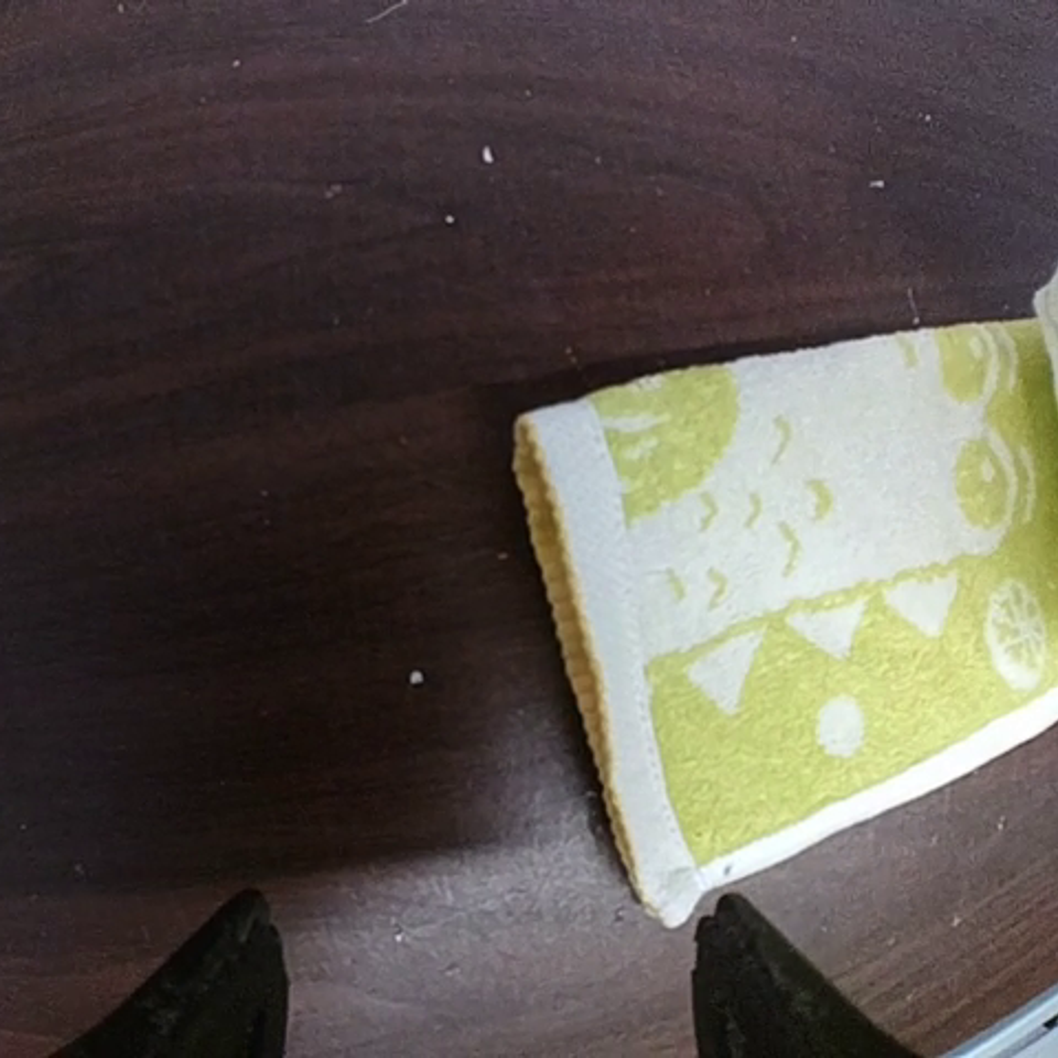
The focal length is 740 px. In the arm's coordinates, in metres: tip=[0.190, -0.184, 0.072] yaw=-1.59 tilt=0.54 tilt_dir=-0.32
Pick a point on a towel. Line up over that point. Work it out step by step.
Towel: pixel (843, 567)
Where the gripper would land: (438, 815)
Gap right in the picture ≈ 0.099 m
Gap up in the picture ≈ 0.056 m
Picture right, in the arm's axes = (cos(yaw), sin(yaw)) = (cos(-1.59), sin(-1.59)) = (-0.019, -1.000)
Picture up, in the arm's axes = (-sin(yaw), cos(yaw)) = (1.000, -0.019)
Move = gap right × picture right + gap up × picture up = 0.099 × (-0.019, -1.000) + 0.056 × (1.000, -0.019) = (0.054, -0.100) m
New position = tip + move = (0.190, -0.184) + (0.054, -0.100) = (0.244, -0.284) m
Distance to move = √(0.054² + (-0.100)²) = 0.114 m
Lined up already (within 0.02 m)? 0.114 ≥ 0.02, so no
